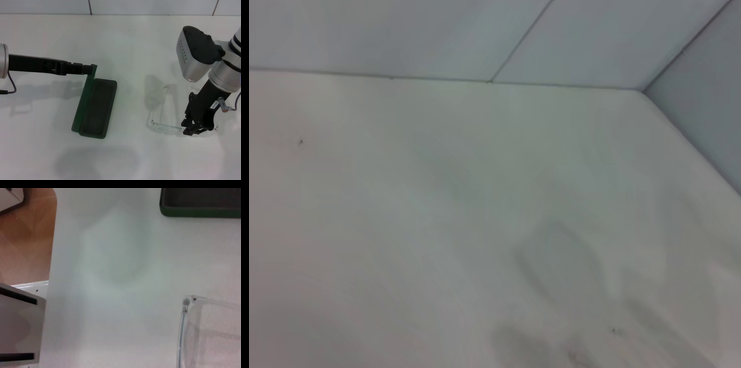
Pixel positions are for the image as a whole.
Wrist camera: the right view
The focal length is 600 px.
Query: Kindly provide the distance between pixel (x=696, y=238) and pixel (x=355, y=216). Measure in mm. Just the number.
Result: 407
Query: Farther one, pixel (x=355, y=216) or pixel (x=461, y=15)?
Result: pixel (x=461, y=15)
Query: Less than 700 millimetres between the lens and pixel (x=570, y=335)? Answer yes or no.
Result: Yes.
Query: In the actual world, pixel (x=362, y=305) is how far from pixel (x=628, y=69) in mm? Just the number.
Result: 549
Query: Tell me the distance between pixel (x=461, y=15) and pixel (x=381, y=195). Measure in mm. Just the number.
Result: 179
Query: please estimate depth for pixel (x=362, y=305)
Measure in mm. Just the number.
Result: 362
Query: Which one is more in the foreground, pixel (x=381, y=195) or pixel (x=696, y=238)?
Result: pixel (x=381, y=195)
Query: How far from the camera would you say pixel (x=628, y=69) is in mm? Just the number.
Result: 795
